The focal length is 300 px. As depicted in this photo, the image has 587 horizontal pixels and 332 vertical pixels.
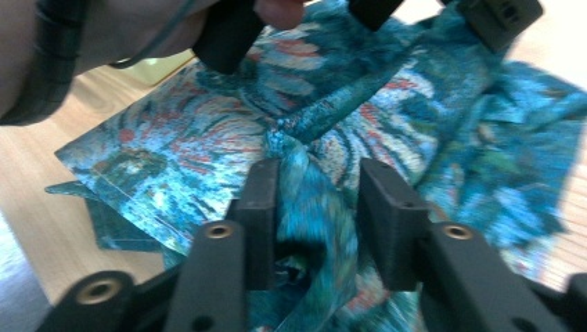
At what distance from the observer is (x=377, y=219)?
0.274ft

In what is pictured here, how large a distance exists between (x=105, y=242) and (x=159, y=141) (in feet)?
0.224

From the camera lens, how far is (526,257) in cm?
12.1

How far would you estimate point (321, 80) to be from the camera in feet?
0.537

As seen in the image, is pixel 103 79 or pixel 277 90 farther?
pixel 103 79

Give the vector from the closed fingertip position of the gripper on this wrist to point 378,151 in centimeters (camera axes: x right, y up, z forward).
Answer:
(2.3, 1.4, 0.0)

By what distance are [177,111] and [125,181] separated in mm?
43

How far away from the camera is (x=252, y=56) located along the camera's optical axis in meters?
0.177

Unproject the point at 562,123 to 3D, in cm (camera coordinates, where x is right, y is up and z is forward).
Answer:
(13.5, 2.1, 14.8)

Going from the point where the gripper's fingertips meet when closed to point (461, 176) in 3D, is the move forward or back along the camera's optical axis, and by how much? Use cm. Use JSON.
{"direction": "forward", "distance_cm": 2.9}

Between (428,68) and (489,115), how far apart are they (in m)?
0.044

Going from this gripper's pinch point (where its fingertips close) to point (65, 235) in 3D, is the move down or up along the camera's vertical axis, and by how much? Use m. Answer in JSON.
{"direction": "down", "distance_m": 0.032}

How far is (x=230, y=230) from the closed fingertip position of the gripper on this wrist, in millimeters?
50

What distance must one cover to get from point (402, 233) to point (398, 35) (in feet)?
0.468

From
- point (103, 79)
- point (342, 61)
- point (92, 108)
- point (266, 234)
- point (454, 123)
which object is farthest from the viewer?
point (103, 79)

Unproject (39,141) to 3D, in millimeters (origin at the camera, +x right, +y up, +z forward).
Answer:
(-201, 20, 237)

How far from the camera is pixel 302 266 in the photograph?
8.5 centimetres

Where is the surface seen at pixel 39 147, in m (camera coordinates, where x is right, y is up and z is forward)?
(-0.198, 0.015, 0.233)

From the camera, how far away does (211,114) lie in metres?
0.146

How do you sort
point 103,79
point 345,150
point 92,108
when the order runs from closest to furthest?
point 345,150
point 92,108
point 103,79

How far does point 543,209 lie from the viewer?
0.428 feet

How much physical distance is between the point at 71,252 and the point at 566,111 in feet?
0.895

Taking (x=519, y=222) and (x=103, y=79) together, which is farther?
(x=103, y=79)

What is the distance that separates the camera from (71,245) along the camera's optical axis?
0.170m

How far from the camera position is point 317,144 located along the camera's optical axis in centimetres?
11.6

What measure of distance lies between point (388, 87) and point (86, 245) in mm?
181
